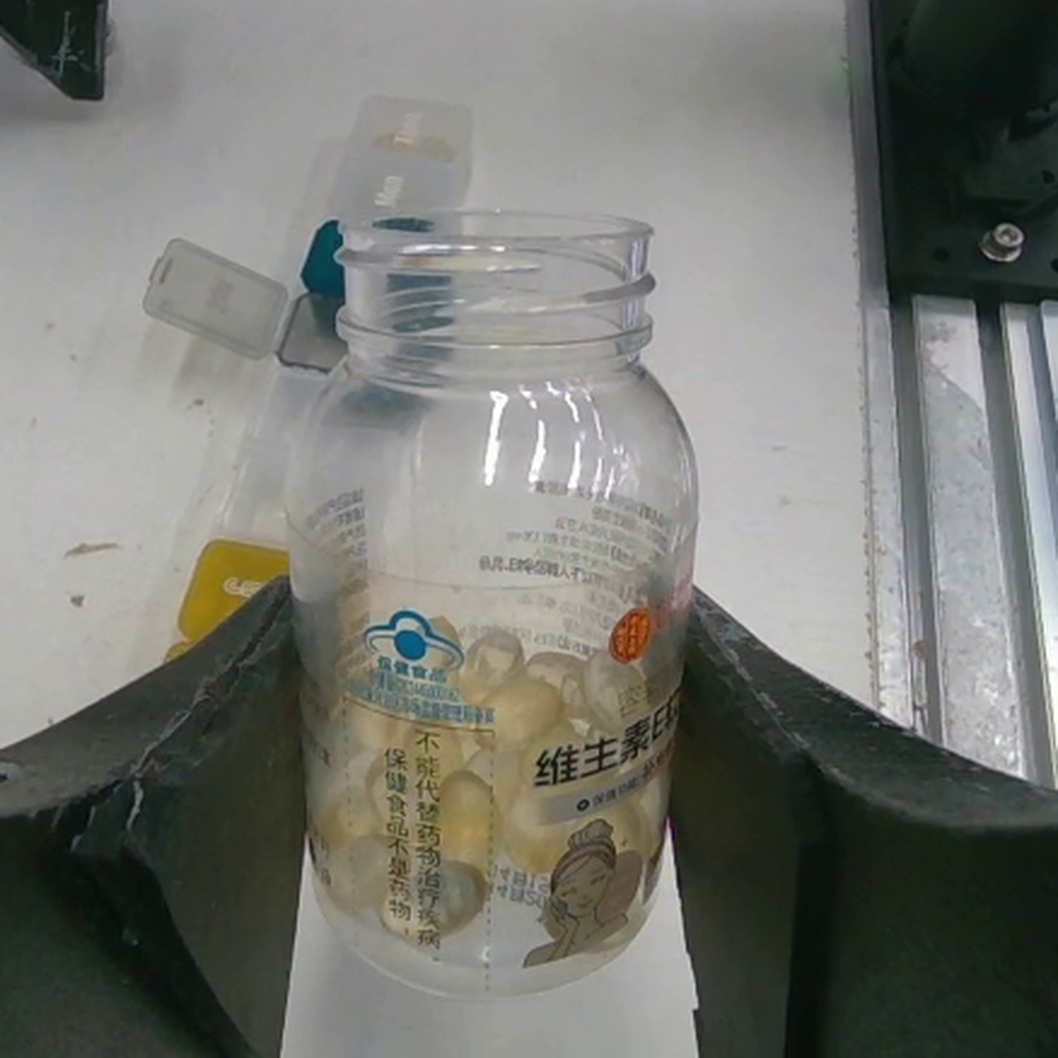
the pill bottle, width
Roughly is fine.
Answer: 5 centimetres
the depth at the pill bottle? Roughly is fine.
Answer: 10 centimetres
